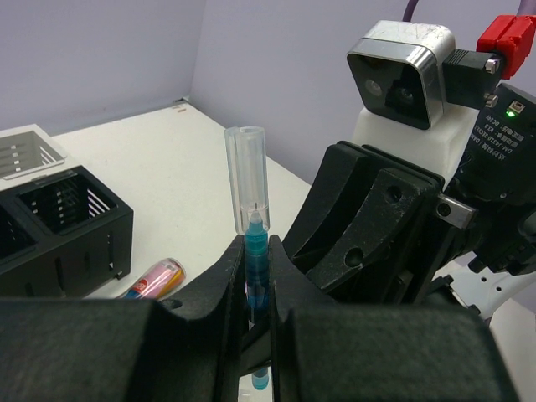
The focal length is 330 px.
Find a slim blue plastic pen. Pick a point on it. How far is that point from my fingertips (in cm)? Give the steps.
Where the fingertips would meet: at (255, 257), depth ≈ 14.8 cm
Slim blue plastic pen: at (244, 141), depth ≈ 10.8 cm
Forward = object depth - fingertip depth = 10.8 - 14.8 = -4.0 cm
Right of the fingertips ≈ -0.1 cm
Down from the fingertips ≈ -4.5 cm
Straight-line distance = √(forward² + right² + down²) = √((-4.0)² + (-0.1)² + (-4.5)²) = 6.0 cm
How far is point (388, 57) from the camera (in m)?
0.133
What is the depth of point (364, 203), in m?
0.150
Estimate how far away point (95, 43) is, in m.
0.648
